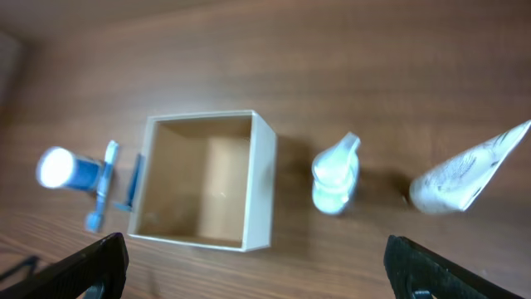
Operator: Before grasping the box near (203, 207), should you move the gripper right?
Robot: No.
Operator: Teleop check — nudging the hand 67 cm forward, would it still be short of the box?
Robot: No.
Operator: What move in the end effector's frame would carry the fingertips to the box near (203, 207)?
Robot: Left 10.7 cm; down 22.1 cm; forward 31.9 cm.
